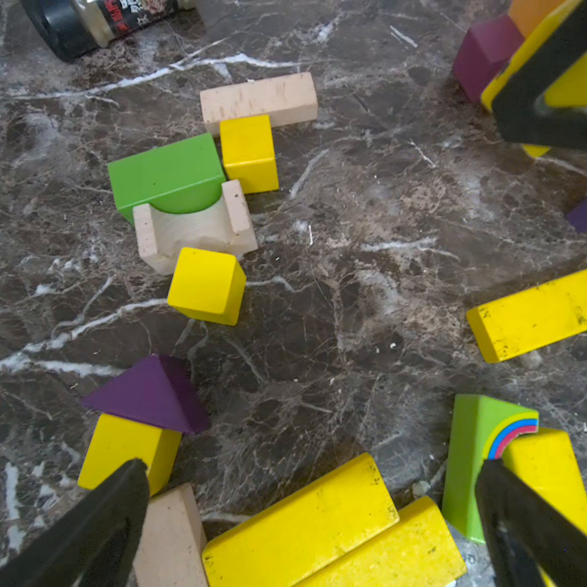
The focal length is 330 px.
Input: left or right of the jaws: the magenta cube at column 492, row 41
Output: Right
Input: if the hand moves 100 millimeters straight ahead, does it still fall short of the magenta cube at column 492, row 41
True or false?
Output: True
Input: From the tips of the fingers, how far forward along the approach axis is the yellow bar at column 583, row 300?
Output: 0.098 meters
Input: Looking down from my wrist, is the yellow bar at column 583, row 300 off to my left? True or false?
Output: False
